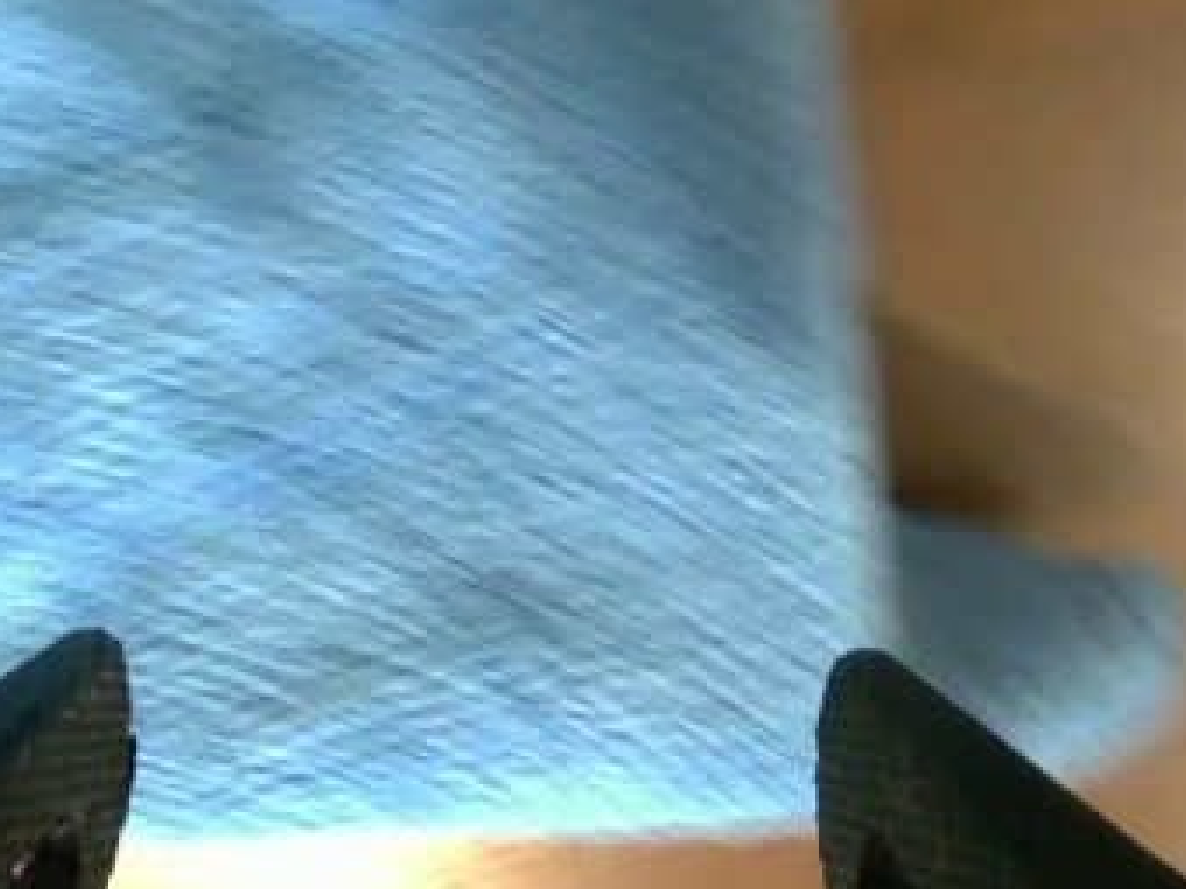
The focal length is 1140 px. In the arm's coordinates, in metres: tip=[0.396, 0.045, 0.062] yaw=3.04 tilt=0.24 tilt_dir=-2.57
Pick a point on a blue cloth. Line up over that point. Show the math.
Blue cloth: pixel (106, 197)
Going straight down, the gripper lands at: (384, 435)
Error right in the picture ≈ -0.035 m
Error up in the picture ≈ 0.035 m
Picture right, in the arm's axes = (cos(yaw), sin(yaw)) = (cos(3.04), sin(3.04)) = (-0.995, 0.101)
Picture up, in the arm's axes = (-sin(yaw), cos(yaw)) = (-0.101, -0.995)
Move = error right × picture right + error up × picture up = -0.035 × (-0.995, 0.101) + 0.035 × (-0.101, -0.995) = (0.031, -0.038) m
Target = tip + move = (0.396, 0.045) + (0.031, -0.038) = (0.427, 0.007) m
Distance to move = √(0.031² + (-0.038)²) = 0.049 m
Lined up to begin with (within 0.02 m)? 0.049 ≥ 0.02, so no
